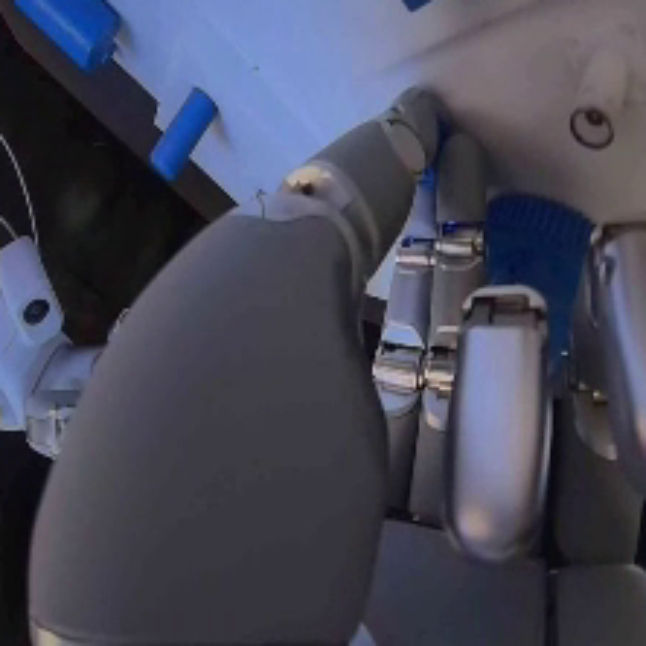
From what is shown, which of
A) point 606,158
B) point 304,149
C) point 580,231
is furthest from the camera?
point 304,149

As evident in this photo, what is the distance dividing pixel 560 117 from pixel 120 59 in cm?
27.4

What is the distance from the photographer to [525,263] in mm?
114

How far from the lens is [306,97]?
14.3 cm

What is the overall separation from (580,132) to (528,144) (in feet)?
0.106

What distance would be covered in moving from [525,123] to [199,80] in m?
0.149

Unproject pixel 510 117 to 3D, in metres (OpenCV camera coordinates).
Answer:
(0.050, -0.043, 0.092)

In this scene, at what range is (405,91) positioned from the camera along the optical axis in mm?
106

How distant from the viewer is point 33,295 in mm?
208

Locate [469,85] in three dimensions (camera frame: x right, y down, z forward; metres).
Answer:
(0.039, -0.050, 0.092)

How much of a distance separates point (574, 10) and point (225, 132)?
178mm

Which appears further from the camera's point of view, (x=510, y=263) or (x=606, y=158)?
(x=510, y=263)

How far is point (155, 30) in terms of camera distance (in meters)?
0.170

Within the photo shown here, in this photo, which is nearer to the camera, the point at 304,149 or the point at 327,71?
the point at 327,71

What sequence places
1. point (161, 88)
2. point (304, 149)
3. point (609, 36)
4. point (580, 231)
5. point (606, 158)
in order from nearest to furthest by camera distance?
point (609, 36) → point (606, 158) → point (580, 231) → point (304, 149) → point (161, 88)

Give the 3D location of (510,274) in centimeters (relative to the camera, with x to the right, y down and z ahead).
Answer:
(6.1, -1.2, 11.9)

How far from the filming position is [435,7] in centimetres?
7.1

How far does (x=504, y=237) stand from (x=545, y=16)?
0.063m

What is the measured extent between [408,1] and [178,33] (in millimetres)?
148

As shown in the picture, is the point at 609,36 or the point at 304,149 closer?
the point at 609,36

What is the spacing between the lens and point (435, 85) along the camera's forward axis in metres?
0.100

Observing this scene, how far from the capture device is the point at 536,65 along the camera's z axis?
74 millimetres

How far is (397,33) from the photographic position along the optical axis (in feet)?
0.280
